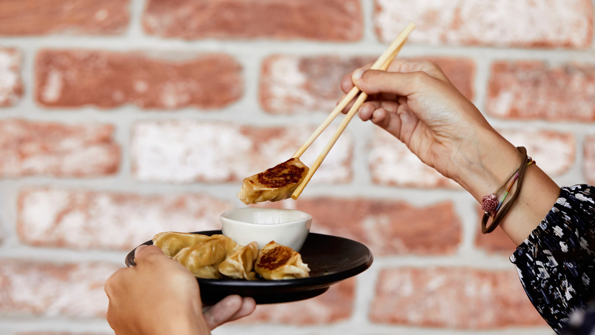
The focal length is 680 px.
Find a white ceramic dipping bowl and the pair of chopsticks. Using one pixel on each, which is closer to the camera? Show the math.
White ceramic dipping bowl: pixel (267, 226), depth ≈ 53.7 cm
Pair of chopsticks: pixel (352, 111), depth ≈ 63.2 cm
Comparison: 53.7 < 63.2
Answer: white ceramic dipping bowl
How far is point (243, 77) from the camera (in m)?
0.74
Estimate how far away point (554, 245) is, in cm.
57.0
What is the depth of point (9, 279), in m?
0.76
